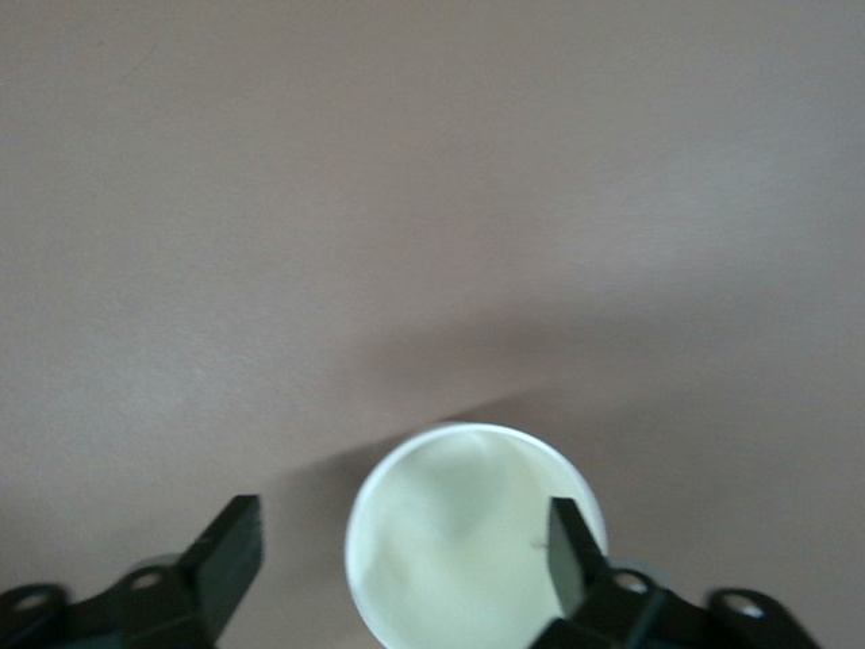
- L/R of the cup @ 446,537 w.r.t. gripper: right
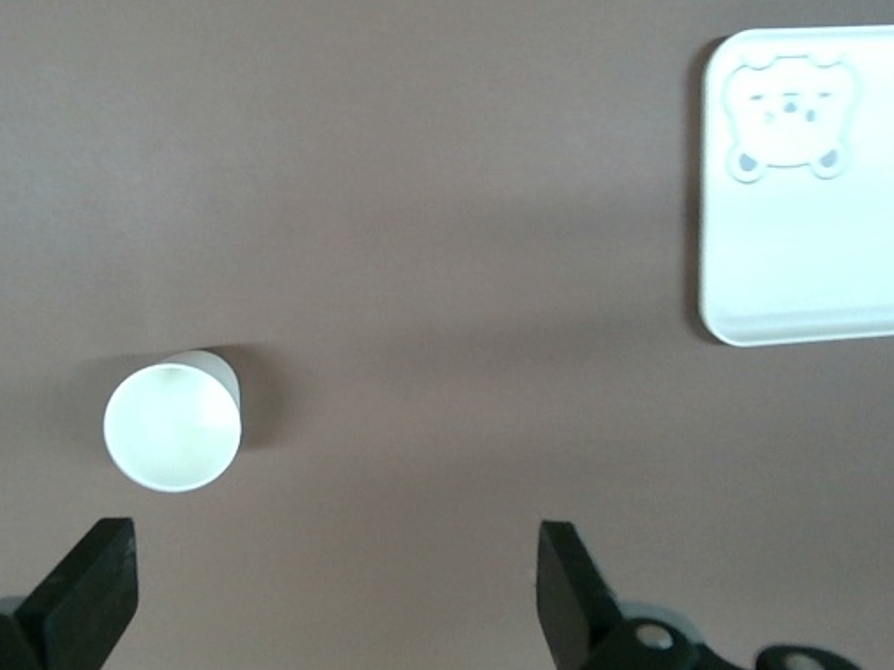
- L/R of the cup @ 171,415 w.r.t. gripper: left
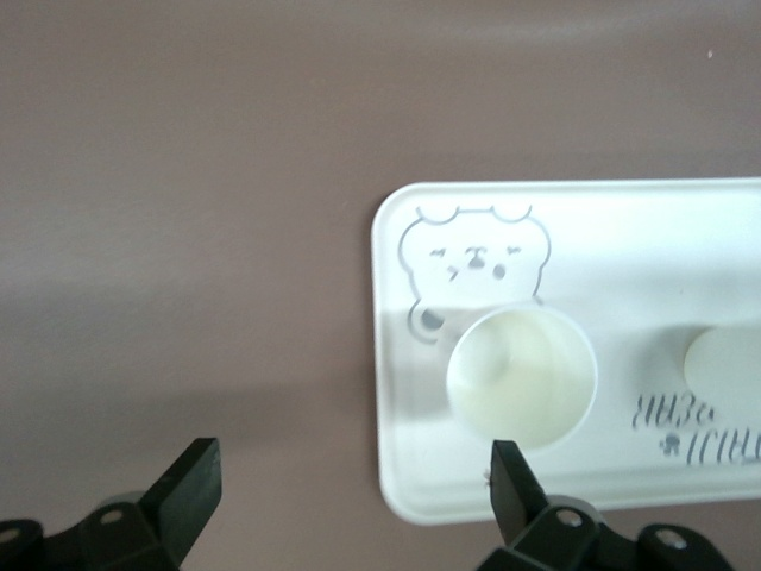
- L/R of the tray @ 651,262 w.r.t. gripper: right
